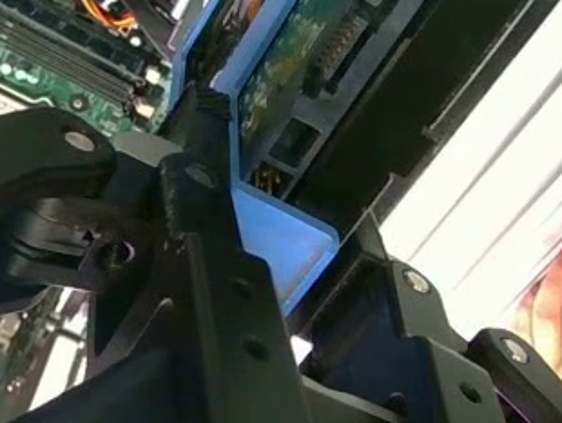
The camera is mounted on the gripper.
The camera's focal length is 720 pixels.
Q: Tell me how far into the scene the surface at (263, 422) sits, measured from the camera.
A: 2.9 in
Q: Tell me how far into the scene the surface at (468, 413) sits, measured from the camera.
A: 3.7 in
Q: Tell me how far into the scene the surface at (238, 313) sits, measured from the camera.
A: 3.5 in
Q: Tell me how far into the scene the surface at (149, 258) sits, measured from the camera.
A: 4.3 in
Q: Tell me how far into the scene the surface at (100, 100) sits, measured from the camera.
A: 16.3 in
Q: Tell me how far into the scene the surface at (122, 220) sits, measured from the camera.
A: 4.4 in
